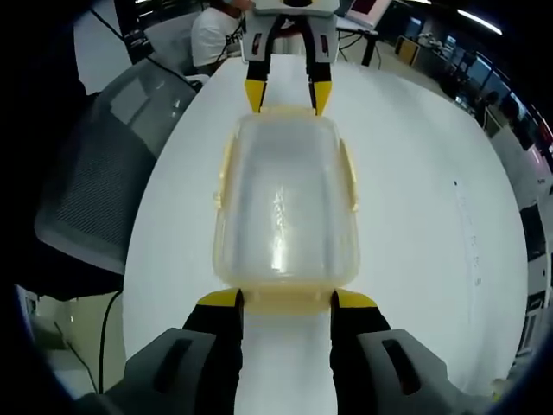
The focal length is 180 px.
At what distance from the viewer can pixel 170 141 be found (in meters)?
0.283

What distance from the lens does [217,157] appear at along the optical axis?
0.857 ft

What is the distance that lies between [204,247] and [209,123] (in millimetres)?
232

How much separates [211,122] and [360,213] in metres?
0.301

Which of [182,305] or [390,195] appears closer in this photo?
[182,305]

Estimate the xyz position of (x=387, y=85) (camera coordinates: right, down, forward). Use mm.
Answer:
(322, -385, 395)

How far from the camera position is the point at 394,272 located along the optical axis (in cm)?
19.2

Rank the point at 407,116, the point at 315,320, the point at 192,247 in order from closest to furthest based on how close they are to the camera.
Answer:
1. the point at 315,320
2. the point at 192,247
3. the point at 407,116

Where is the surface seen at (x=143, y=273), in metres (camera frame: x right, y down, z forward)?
(-0.193, 0.088, 0.189)

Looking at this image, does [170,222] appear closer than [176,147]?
Yes

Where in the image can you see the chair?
[104,173]

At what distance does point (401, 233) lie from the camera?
0.213m

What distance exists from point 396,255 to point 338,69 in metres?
0.526

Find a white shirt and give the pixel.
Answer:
(212, 35)

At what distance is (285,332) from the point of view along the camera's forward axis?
0.553ft

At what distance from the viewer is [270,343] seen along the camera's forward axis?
0.535 feet

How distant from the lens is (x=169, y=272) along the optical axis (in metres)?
0.192

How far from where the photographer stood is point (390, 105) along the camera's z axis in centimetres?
34.0

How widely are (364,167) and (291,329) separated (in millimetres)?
243
